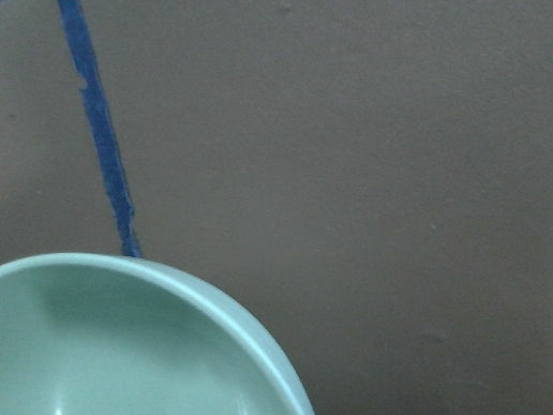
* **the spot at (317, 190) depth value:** 18 cm
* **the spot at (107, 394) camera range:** 18 cm
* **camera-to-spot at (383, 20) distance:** 16 cm
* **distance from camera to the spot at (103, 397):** 19 cm
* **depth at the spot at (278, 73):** 17 cm
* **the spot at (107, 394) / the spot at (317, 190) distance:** 11 cm
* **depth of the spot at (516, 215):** 16 cm
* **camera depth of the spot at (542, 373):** 17 cm
